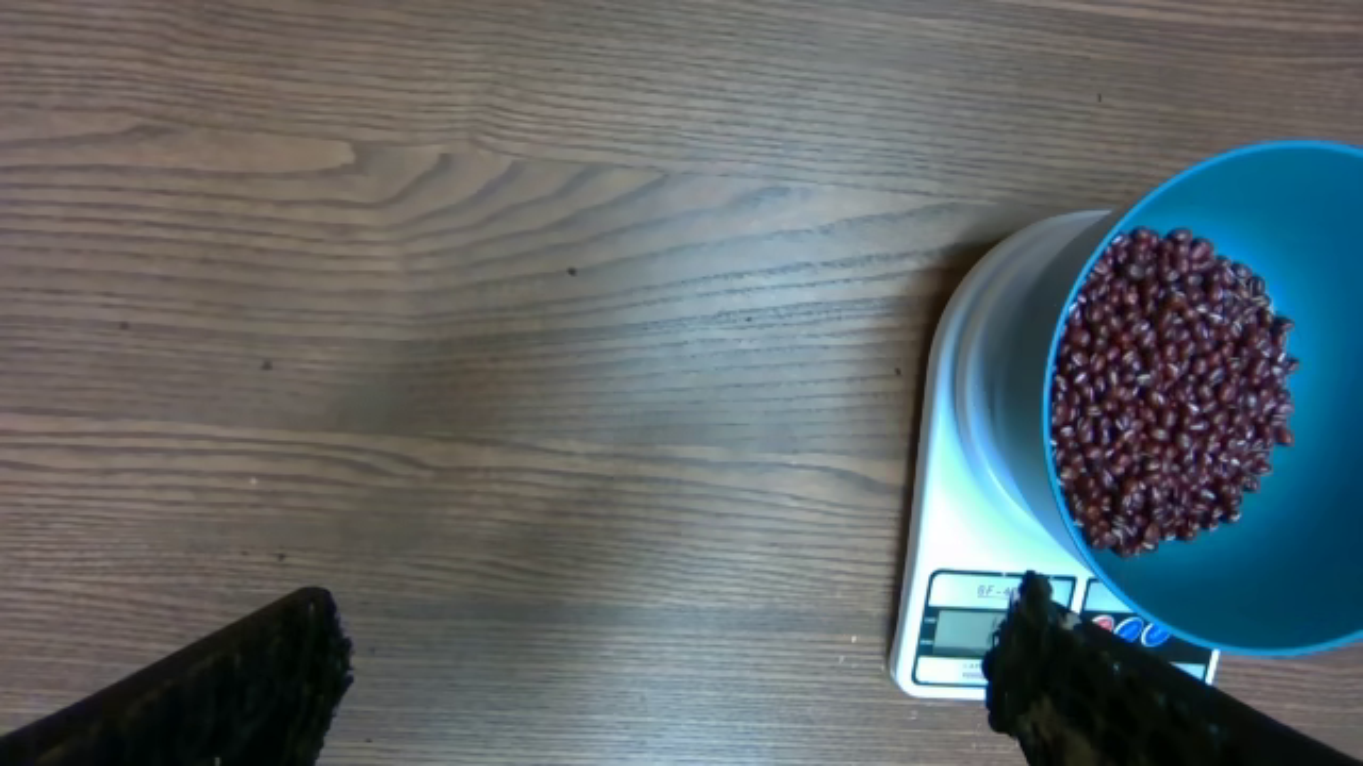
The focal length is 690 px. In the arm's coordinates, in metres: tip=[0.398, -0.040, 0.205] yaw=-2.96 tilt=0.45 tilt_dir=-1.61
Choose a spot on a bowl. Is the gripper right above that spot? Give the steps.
Bowl: pixel (1246, 588)
Where the gripper would land: (629, 453)
Gap right in the picture ≈ 0.228 m
Gap up in the picture ≈ -0.044 m
Picture right, in the arm's axes = (cos(yaw), sin(yaw)) = (cos(-2.96), sin(-2.96)) = (-0.984, -0.181)
Picture up, in the arm's axes = (-sin(yaw), cos(yaw)) = (0.181, -0.984)
Move = gap right * picture right + gap up * picture up = 0.228 * (-0.984, -0.181) + (-0.044) * (0.181, -0.984) = (-0.232, 0.002) m
New position = tip + move = (0.398, -0.040) + (-0.232, 0.002) = (0.166, -0.038) m
Length of the move = sqrt((-0.232)^2 + 0.002^2) = 0.232 m
Lined up (within 0.02 m)? 0.232 >= 0.02, so no
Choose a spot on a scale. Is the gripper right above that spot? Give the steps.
Scale: pixel (982, 541)
Where the gripper would land: (629, 453)
Gap right in the picture ≈ 0.153 m
Gap up in the picture ≈ -0.037 m
Picture right, in the arm's axes = (cos(yaw), sin(yaw)) = (cos(-2.96), sin(-2.96)) = (-0.984, -0.181)
Picture up, in the arm's axes = (-sin(yaw), cos(yaw)) = (0.181, -0.984)
Move = gap right * picture right + gap up * picture up = 0.153 * (-0.984, -0.181) + (-0.037) * (0.181, -0.984) = (-0.157, 0.009) m
New position = tip + move = (0.398, -0.040) + (-0.157, 0.009) = (0.241, -0.031) m
Length of the move = sqrt((-0.157)^2 + 0.009^2) = 0.157 m
Lined up (within 0.02 m)? 0.157 >= 0.02, so no
